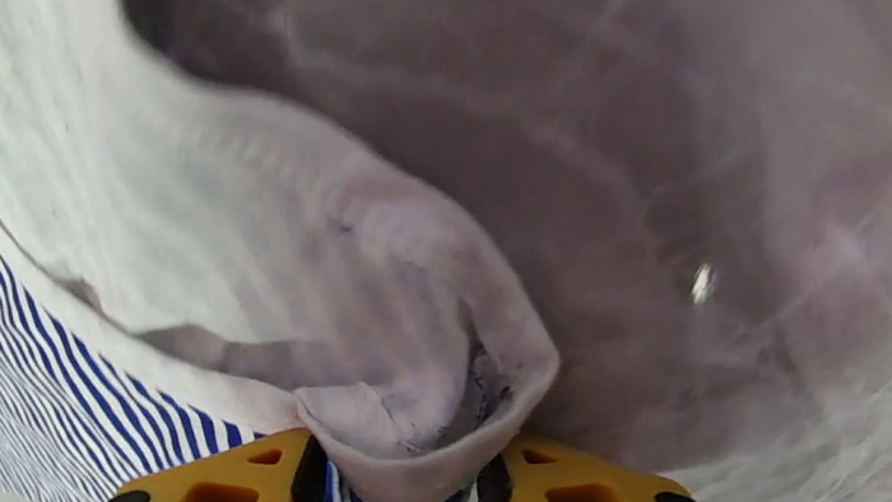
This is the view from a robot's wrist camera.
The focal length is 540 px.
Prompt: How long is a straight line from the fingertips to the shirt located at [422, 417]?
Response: 1.2 cm

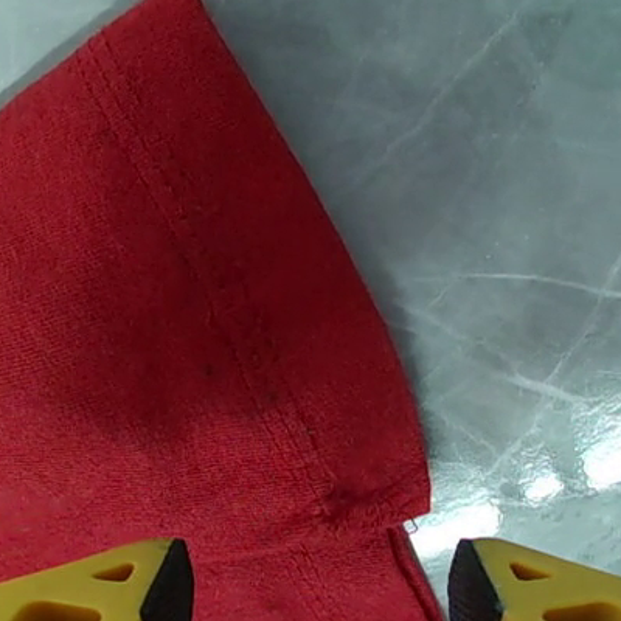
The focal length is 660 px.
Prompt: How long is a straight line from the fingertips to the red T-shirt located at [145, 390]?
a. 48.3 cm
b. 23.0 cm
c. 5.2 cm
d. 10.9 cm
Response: c

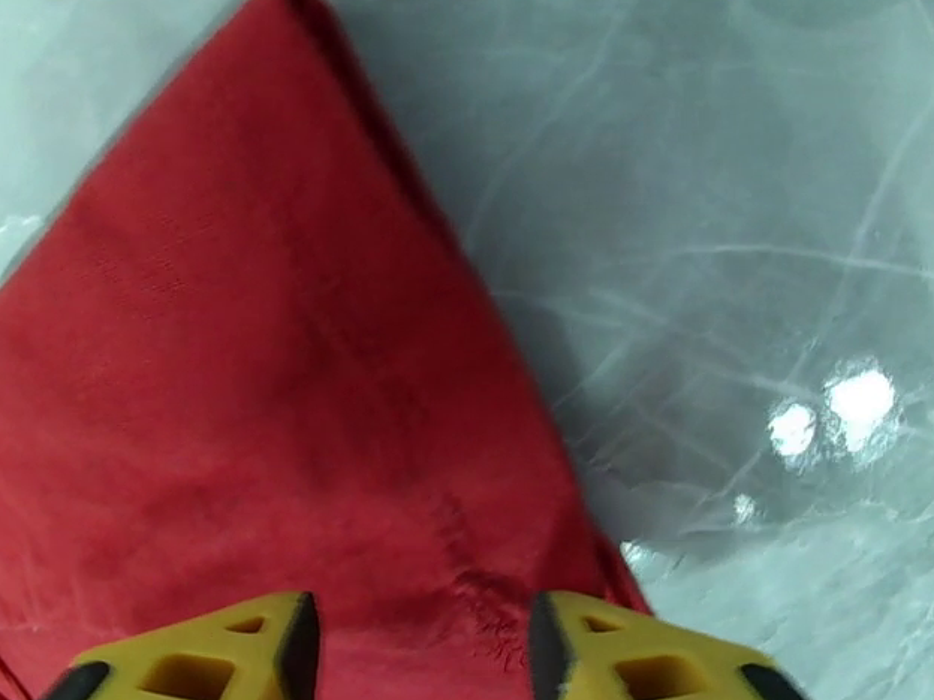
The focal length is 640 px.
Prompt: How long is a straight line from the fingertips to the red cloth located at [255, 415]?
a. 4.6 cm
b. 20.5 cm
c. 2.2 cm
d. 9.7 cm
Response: a

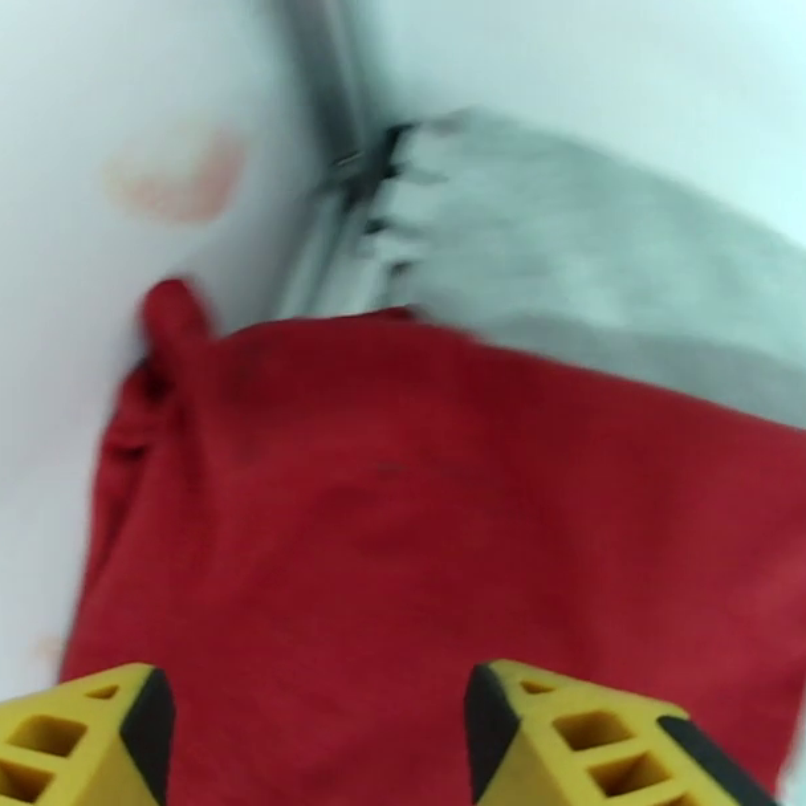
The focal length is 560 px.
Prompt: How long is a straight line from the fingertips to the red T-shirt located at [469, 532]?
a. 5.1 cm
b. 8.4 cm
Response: b

